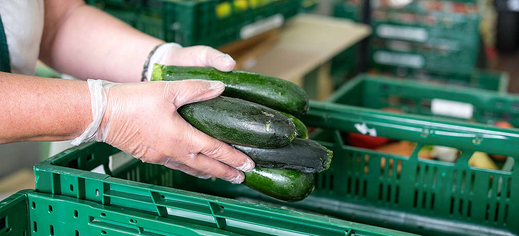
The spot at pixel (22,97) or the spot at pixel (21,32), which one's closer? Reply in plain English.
The spot at pixel (22,97) is closer.
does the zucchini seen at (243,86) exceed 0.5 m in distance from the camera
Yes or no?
yes
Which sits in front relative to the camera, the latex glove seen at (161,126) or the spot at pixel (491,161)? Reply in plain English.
The nearer one is the latex glove seen at (161,126).
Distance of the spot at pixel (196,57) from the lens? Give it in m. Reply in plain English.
It's about 1.035 m away.
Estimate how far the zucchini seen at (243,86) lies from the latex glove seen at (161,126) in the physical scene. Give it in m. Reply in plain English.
They're about 0.126 m apart.
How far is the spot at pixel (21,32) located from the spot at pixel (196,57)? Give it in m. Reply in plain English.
Looks like 0.221 m.
